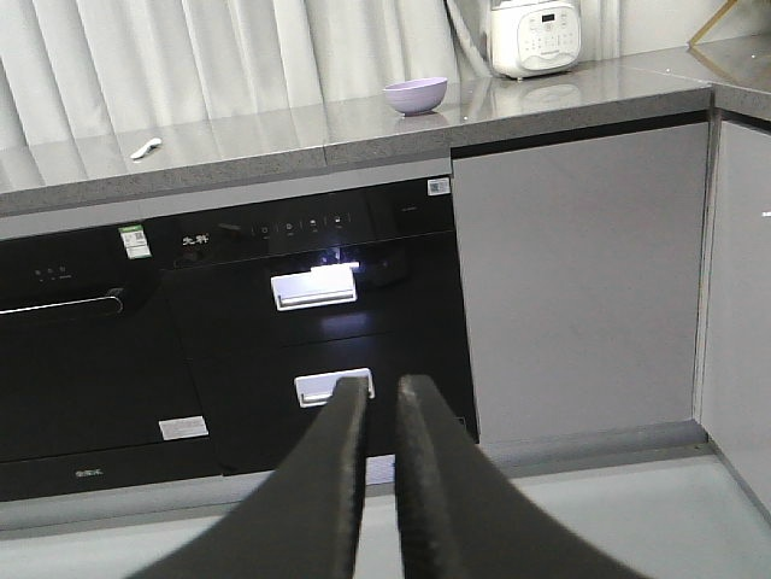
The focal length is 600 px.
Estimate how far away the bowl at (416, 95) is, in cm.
117.9
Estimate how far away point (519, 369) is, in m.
1.26
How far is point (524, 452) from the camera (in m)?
1.36
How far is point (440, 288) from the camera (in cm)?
119.2
